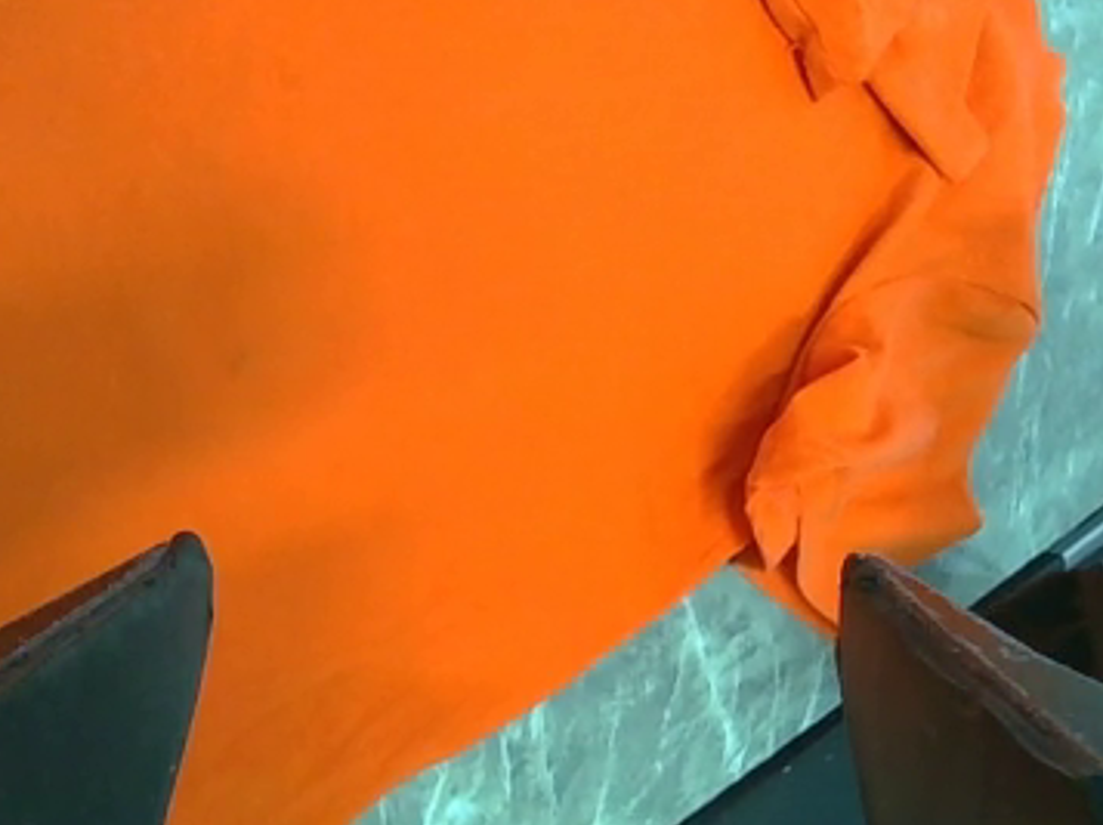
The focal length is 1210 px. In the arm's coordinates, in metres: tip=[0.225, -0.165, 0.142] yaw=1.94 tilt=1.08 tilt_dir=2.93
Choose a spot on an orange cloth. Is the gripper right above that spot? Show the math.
Orange cloth: pixel (66, 205)
Where the gripper would land: (75, 491)
Error right in the picture: about -0.002 m
Error up in the picture: about 0.056 m
Picture right, in the arm's axes = (cos(yaw), sin(yaw)) = (cos(1.94), sin(1.94)) = (-0.361, 0.933)
Picture up, in the arm's axes = (-sin(yaw), cos(yaw)) = (-0.933, -0.361)
Move = error right * picture right + error up * picture up = -0.002 * (-0.361, 0.933) + 0.056 * (-0.933, -0.361) = (-0.052, -0.022) m
Target = tip + move = (0.225, -0.165) + (-0.052, -0.022) = (0.173, -0.187) m
Distance to move = sqrt((-0.052)^2 + (-0.022)^2) = 0.056 m
Lined up (within 0.02 m)? 0.056 >= 0.02, so no
